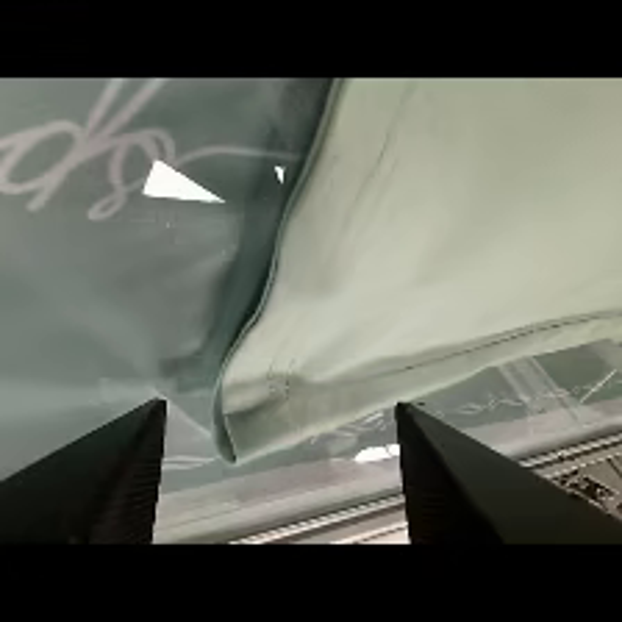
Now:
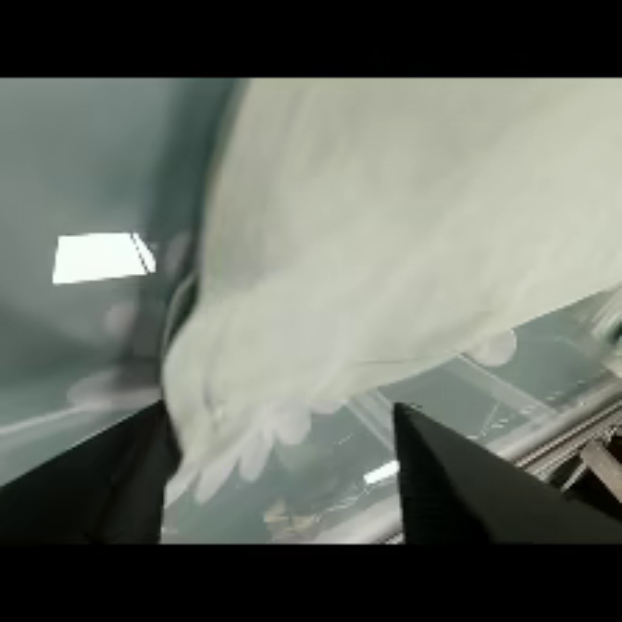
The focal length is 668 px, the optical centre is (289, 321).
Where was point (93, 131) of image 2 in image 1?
out of view
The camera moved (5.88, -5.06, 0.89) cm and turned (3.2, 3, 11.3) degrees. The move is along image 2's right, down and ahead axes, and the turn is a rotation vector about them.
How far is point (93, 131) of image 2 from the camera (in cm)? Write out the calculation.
Match in image 1: out of view, so can't triangulate
Depth by eye ≈ 11.9 cm
